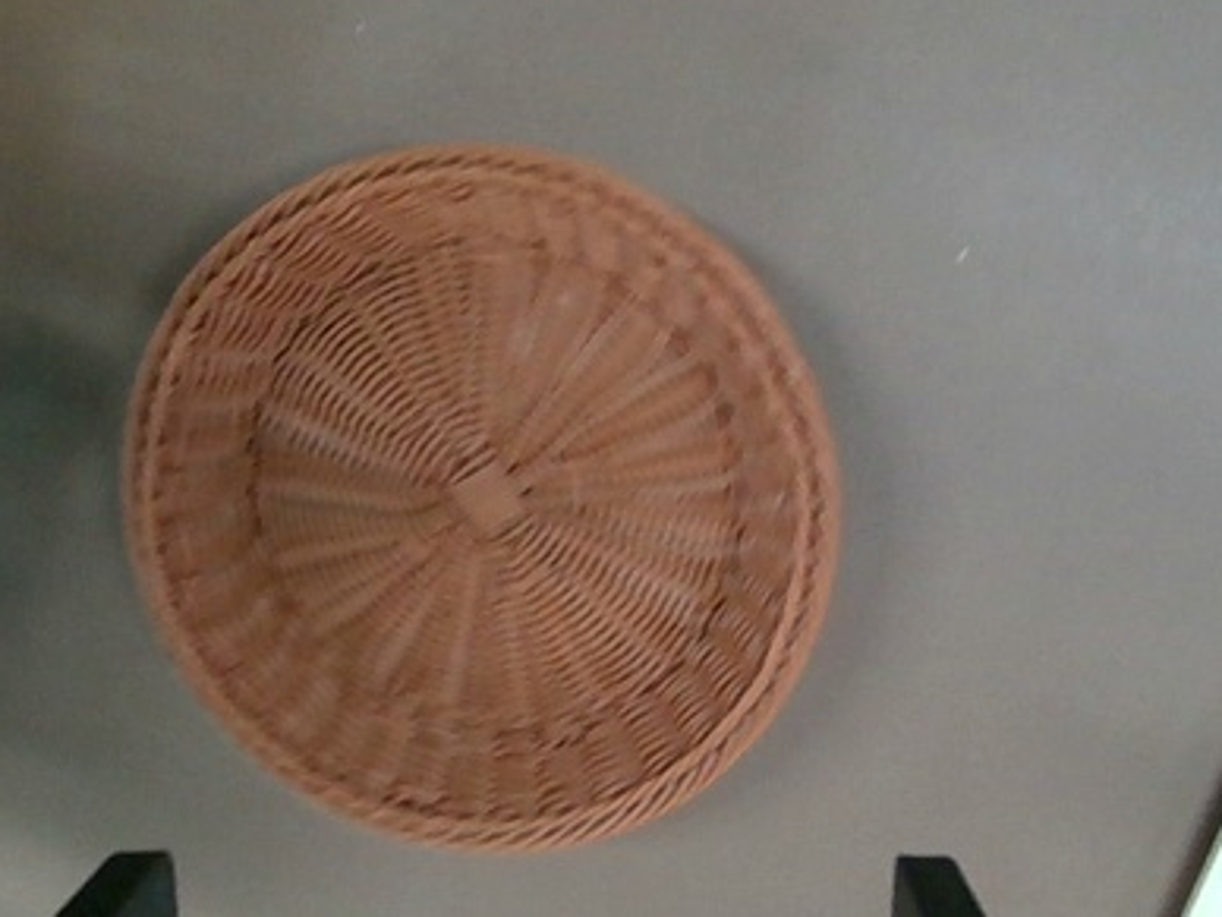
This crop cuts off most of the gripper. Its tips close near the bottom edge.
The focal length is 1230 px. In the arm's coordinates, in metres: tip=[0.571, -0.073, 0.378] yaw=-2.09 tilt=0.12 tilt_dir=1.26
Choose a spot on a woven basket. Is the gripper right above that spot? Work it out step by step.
Woven basket: pixel (483, 490)
Spot straight below the gripper: (699, 446)
Offset right in the picture ≈ -0.093 m
Offset up in the picture ≈ -0.019 m
Picture right, in the arm's axes = (cos(yaw), sin(yaw)) = (cos(-2.09), sin(-2.09)) = (-0.496, -0.868)
Picture up, in the arm's axes = (-sin(yaw), cos(yaw)) = (0.868, -0.496)
Move = offset right × picture right + offset up × picture up = -0.093 × (-0.496, -0.868) + (-0.019) × (0.868, -0.496) = (0.030, 0.090) m
New position = tip + move = (0.571, -0.073) + (0.030, 0.090) = (0.601, 0.017) m
Distance to move = √(0.030² + 0.090²) = 0.095 m
Lined up (within 0.02 m)? 0.095 ≥ 0.02, so no
